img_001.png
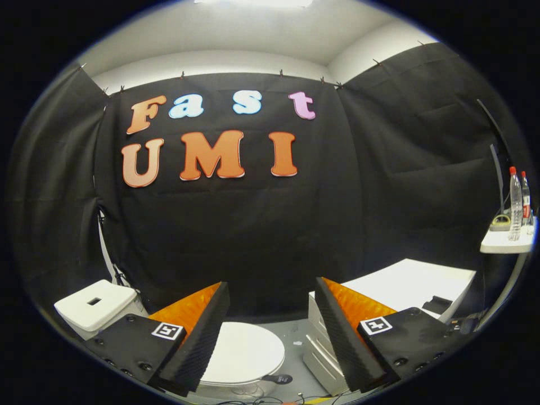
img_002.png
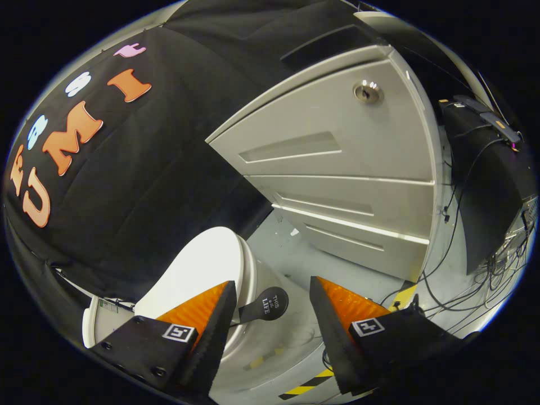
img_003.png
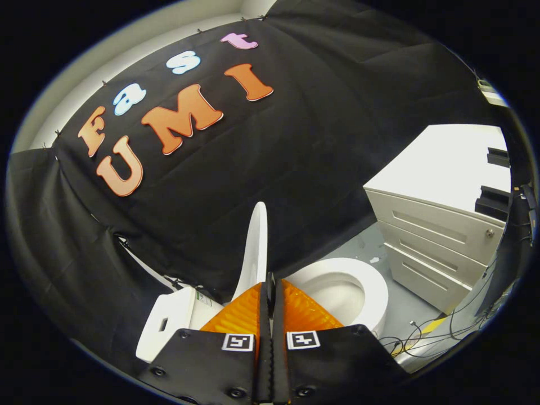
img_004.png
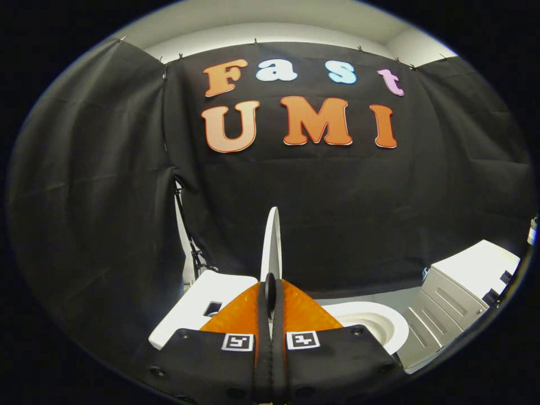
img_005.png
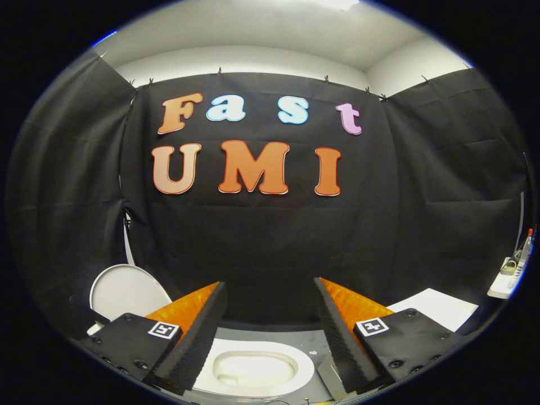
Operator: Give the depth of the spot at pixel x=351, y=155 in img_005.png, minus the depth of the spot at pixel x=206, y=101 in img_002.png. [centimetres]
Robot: 24
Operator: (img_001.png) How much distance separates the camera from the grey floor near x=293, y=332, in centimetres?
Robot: 103
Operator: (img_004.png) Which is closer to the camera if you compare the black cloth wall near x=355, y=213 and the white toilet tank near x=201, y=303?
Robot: white toilet tank
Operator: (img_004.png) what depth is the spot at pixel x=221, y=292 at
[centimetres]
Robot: 44
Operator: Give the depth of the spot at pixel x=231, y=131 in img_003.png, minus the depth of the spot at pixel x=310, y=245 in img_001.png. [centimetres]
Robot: -27
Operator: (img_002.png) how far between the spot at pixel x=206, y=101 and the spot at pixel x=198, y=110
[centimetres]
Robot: 8
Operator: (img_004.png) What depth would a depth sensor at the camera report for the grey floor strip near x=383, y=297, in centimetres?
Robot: 113
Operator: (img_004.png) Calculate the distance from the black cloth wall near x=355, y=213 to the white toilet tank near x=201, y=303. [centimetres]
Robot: 101
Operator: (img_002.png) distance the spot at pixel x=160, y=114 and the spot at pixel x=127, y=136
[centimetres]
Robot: 23
